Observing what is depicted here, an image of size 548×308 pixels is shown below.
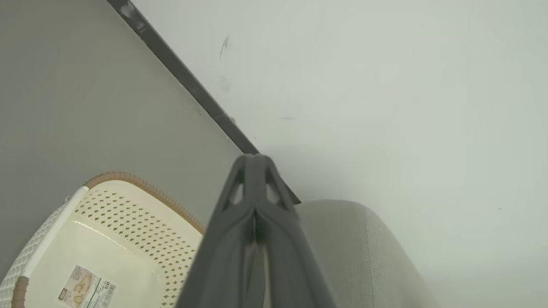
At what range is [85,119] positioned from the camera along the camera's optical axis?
23.24 inches

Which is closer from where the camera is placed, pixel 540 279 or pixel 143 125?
pixel 143 125

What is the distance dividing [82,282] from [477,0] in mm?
934

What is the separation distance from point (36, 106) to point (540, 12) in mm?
1025

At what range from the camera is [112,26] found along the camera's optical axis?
72.3 centimetres

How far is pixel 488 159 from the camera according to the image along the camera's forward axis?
0.906 m

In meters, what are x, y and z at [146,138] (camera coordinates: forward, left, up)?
(0.708, 0.301, 0.036)

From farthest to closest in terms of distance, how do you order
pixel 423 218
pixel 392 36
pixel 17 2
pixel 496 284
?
pixel 496 284 > pixel 423 218 > pixel 392 36 > pixel 17 2

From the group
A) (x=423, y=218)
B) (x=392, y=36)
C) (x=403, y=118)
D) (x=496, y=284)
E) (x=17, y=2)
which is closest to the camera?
(x=17, y=2)

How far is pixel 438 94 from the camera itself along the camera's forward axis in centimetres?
79.9

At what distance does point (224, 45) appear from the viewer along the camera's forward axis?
31.16 inches

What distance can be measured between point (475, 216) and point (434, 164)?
300mm

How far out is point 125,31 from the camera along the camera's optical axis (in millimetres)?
757

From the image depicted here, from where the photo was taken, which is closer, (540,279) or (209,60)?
(209,60)

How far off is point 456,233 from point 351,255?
0.700 m

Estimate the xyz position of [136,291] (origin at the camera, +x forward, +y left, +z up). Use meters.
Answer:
(0.557, 0.253, -0.255)

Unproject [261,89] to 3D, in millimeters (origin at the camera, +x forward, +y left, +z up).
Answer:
(869, 35, 182)

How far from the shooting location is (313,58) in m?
0.786

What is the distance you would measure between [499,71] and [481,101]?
86 millimetres

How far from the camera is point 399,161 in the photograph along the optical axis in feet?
3.173

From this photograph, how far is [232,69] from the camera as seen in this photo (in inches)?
32.95

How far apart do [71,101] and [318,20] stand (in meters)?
0.566
